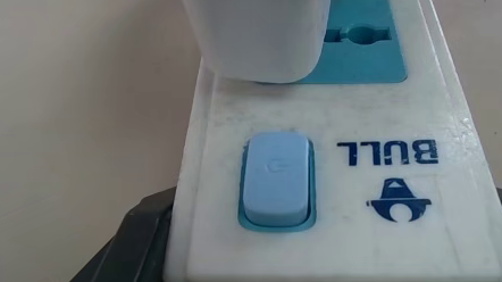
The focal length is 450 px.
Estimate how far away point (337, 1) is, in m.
0.11
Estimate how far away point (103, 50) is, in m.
0.15
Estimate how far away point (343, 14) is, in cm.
10.6
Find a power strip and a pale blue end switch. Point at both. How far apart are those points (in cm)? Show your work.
Power strip: at (406, 251), depth ≈ 7.1 cm
Pale blue end switch: at (276, 181), depth ≈ 7.5 cm
Difference across the image ≈ 2.3 cm
Depth difference = 7.5 - 7.1 = 0.4 cm
Straight-line distance = √(difference across the image² + depth difference²) = √(2.3² + 0.4²) = 2.3 cm
